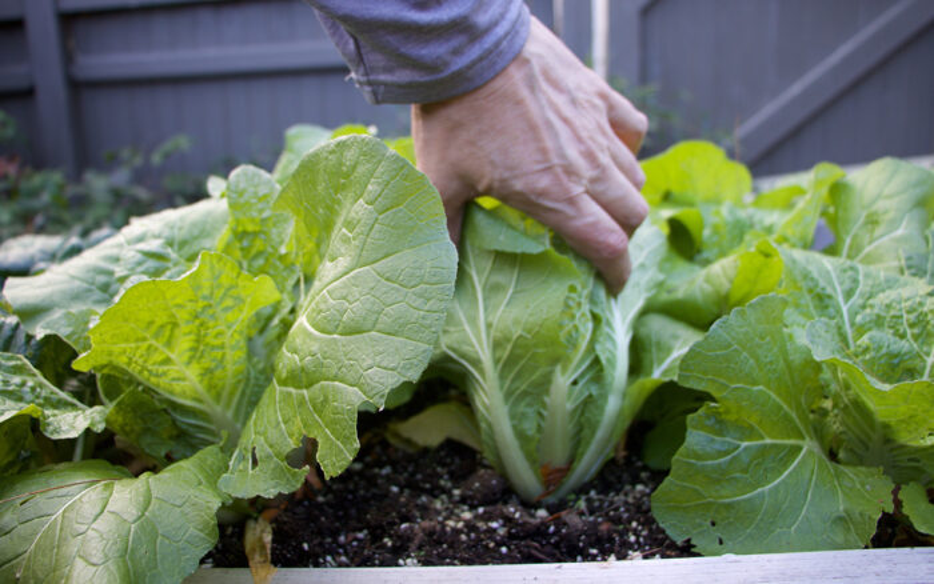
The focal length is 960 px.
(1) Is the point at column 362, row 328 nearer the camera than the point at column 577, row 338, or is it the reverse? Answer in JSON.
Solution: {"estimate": "point at column 362, row 328"}
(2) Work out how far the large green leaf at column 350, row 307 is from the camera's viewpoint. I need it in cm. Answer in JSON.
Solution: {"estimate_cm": 54}
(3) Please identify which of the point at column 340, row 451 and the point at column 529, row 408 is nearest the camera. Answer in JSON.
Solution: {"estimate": "point at column 340, row 451"}
